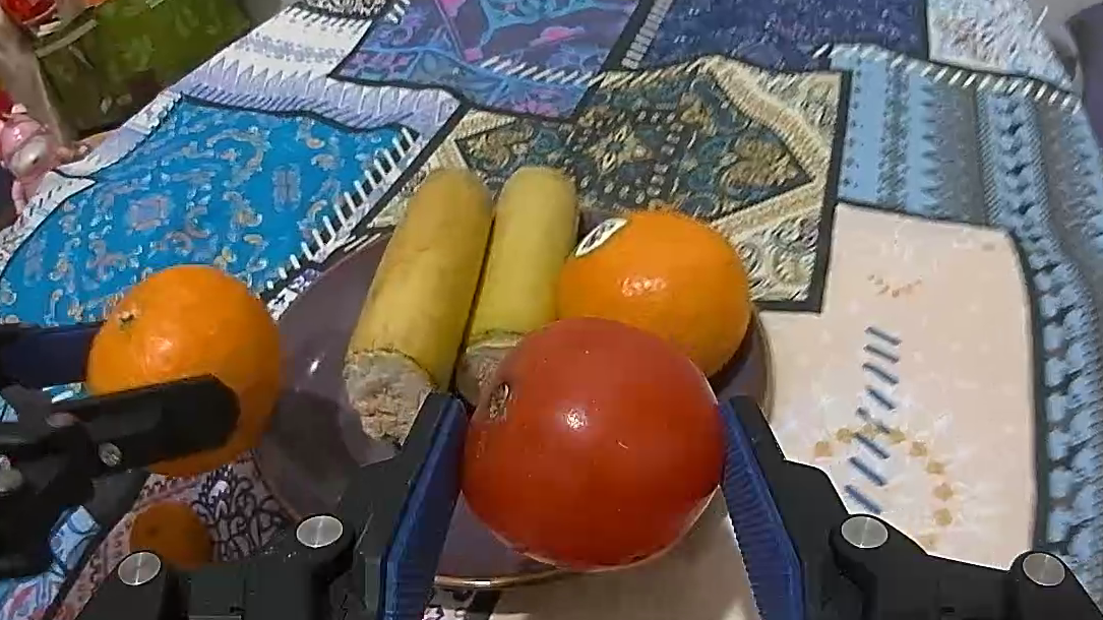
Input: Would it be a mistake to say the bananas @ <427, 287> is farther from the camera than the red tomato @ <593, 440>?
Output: no
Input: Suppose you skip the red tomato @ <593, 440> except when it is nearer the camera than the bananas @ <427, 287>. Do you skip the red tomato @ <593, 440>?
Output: no
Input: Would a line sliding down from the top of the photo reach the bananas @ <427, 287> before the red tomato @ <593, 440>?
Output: yes
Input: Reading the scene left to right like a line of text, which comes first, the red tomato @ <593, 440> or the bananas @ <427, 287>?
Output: the bananas
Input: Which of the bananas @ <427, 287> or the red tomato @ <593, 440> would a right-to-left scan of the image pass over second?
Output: the bananas
